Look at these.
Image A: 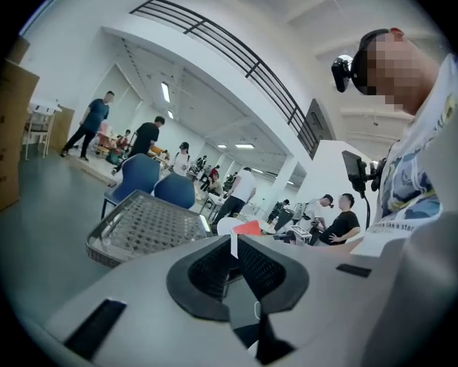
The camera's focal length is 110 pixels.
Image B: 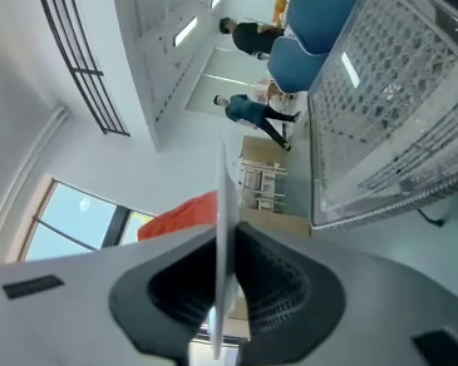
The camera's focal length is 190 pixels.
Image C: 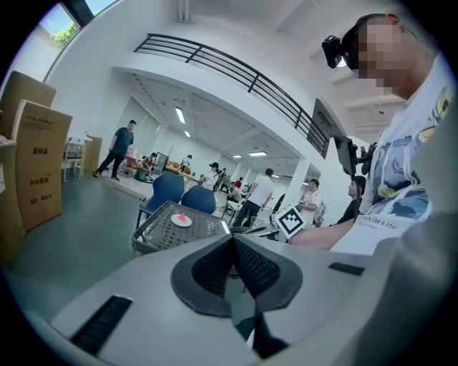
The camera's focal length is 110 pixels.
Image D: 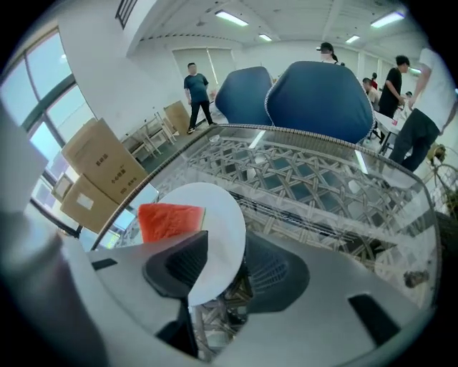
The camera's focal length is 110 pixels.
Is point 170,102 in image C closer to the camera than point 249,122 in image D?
No.

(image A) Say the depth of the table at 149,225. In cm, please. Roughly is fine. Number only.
52

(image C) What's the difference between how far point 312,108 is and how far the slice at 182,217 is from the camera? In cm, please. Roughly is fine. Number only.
179

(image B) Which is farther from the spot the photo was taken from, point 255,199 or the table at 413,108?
point 255,199

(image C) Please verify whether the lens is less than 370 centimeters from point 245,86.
Yes.

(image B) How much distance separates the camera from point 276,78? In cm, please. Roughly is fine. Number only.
121

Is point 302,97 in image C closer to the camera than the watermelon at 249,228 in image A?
No.

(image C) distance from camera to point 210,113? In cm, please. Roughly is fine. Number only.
286

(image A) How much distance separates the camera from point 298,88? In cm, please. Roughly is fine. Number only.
227

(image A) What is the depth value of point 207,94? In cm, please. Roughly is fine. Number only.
228

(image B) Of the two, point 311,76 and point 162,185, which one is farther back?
point 162,185

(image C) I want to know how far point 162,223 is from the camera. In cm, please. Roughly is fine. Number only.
63

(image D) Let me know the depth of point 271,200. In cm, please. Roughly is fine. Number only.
14

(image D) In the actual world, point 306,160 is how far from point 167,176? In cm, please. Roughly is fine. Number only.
29

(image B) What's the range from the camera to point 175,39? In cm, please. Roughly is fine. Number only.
250

